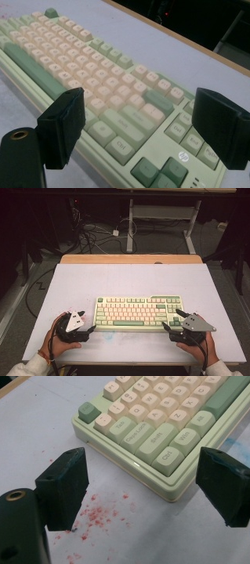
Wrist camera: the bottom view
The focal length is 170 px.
Prompt: Camera-wise, pixel (x=6, y=495) or the keyboard located at (x=171, y=418), which is closer? Format: JSON
Response: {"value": "pixel (x=6, y=495)"}

Prompt: Is the tabletop located at (x=17, y=434) more than 61 cm from where the picture was taken? Format: JSON
Response: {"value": false}

Prompt: Find the real distance, not the image one, between the keyboard located at (x=171, y=418) and the tabletop located at (x=17, y=434). Answer in cm. Format: JSON
Response: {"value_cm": 22.8}

Prompt: Checking: how far is pixel (x=222, y=508) from my camera right now, in cm? Format: JSON
Response: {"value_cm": 8.4}

Prompt: i need the depth for pixel (x=61, y=523)
Answer in cm. Format: JSON
Response: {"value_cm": 7.9}

